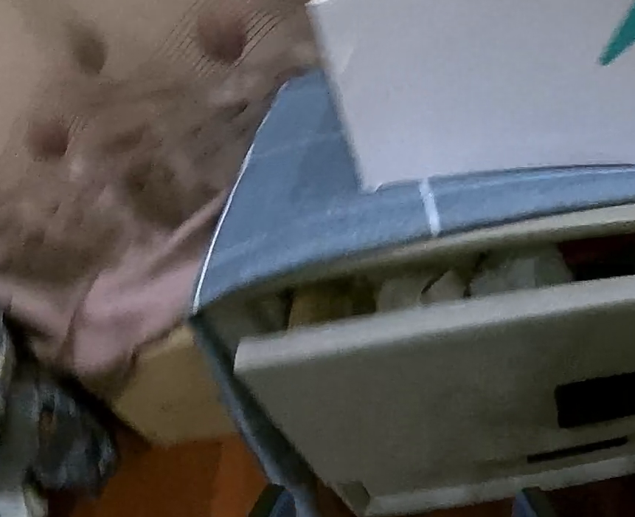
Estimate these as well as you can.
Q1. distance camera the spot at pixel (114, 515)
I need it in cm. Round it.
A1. 67 cm, roughly.

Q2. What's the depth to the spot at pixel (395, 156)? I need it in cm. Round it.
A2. About 23 cm from the camera.

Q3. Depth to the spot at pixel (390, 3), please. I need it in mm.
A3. 186 mm or so.

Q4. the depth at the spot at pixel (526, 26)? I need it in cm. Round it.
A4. 18 cm from the camera.

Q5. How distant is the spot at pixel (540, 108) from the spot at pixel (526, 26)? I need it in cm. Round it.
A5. I get 4 cm.

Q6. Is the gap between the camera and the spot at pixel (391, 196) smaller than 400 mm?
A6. Yes

